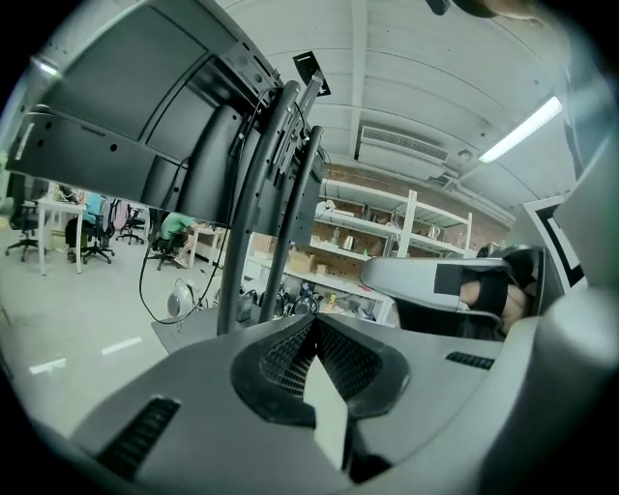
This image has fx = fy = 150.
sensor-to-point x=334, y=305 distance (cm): 204
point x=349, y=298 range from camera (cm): 231
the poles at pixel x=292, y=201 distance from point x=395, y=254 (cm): 207
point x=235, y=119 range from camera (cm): 30
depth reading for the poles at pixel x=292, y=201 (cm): 52
